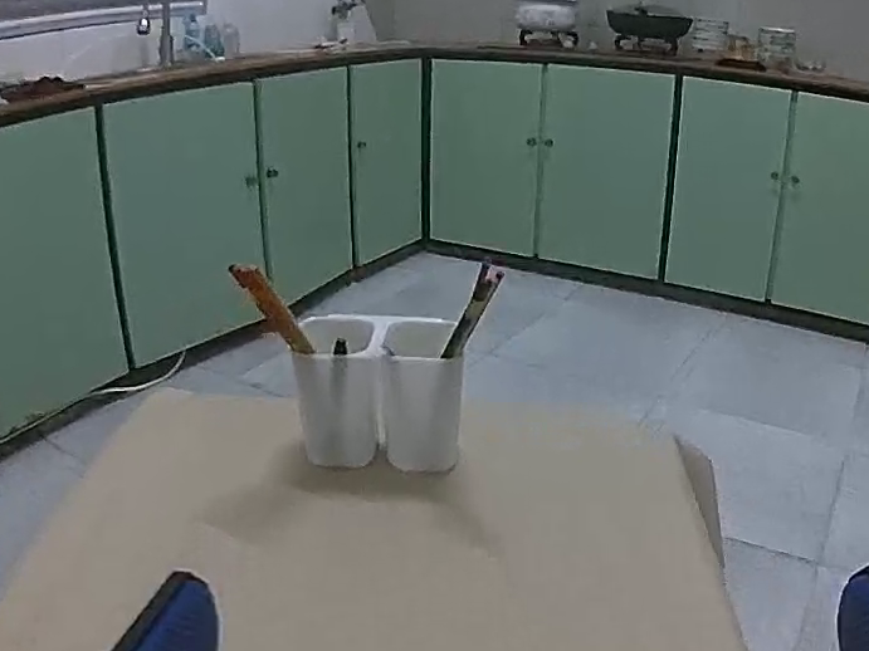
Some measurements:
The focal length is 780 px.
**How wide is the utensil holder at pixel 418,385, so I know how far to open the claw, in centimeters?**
around 6.8cm

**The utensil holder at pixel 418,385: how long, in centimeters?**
around 13.8cm

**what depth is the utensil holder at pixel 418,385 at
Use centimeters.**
around 64.7cm

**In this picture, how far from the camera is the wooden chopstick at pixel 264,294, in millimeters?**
around 580mm

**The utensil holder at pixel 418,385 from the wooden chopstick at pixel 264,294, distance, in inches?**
around 5.9in

